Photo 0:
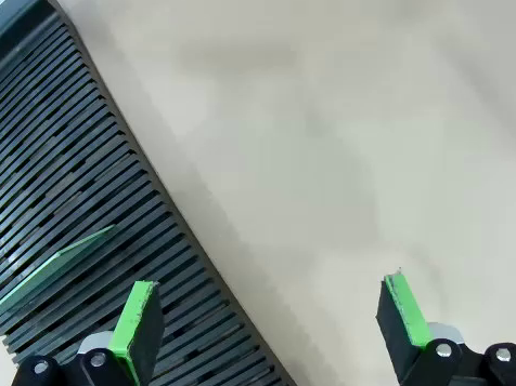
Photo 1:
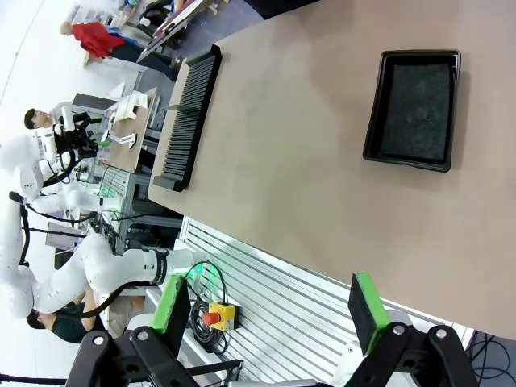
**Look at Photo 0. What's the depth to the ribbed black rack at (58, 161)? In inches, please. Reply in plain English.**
I'd estimate 9.8 in.

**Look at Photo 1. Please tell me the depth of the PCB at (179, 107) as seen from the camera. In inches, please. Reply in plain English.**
I'd estimate 36.0 in.

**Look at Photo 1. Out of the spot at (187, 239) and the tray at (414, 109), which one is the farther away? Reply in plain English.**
The spot at (187, 239) is further away.

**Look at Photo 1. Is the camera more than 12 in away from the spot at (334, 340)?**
yes

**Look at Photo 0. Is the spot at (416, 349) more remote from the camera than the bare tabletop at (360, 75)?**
no

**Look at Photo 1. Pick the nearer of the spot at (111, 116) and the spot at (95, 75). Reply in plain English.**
The closer one is the spot at (111, 116).

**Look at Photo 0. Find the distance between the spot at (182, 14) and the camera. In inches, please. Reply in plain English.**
About 10.6 in.

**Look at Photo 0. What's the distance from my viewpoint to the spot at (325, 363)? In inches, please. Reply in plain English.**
Its depth is about 9.3 in.

